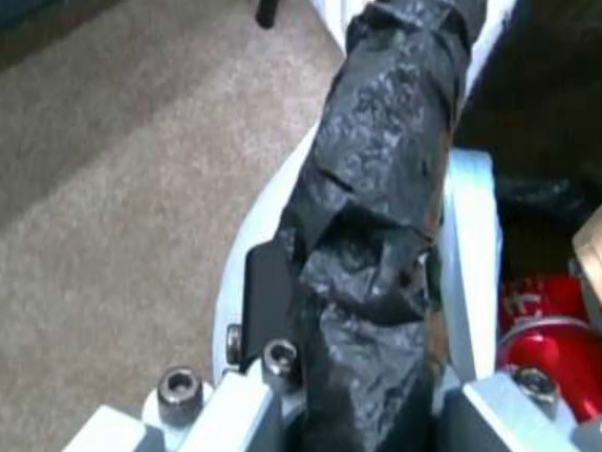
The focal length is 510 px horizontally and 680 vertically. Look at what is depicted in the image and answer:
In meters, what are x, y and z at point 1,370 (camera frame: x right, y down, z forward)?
(-0.258, 0.094, 0.426)

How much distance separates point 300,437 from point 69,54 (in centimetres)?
57.8

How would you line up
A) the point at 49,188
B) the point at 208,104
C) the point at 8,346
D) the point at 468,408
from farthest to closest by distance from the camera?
the point at 208,104
the point at 49,188
the point at 8,346
the point at 468,408

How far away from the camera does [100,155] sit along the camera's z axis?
53.6 cm

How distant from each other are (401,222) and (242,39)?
58.6 cm

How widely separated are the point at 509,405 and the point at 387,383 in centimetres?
1.9

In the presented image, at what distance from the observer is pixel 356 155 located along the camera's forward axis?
104 millimetres

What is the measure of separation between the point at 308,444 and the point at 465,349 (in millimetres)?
95

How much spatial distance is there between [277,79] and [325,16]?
3.91 inches

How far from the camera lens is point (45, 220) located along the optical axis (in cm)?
49.1

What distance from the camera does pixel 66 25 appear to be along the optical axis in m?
0.58

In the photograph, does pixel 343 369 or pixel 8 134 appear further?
pixel 8 134

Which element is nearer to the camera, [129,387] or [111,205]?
[129,387]

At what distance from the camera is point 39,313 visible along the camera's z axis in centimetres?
45.5

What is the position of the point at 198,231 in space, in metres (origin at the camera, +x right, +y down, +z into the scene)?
(-0.107, 0.004, 0.534)

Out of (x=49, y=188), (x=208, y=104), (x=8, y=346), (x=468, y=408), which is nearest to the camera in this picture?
(x=468, y=408)

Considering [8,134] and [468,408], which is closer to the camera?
[468,408]

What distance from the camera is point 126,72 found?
0.58 meters

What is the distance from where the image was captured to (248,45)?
65.0 cm

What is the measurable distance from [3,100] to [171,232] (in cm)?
21.0

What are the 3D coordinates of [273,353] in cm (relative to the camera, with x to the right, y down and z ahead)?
(-0.5, 1.7, 9.2)

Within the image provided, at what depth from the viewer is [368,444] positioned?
82 millimetres

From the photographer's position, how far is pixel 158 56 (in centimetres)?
60.7
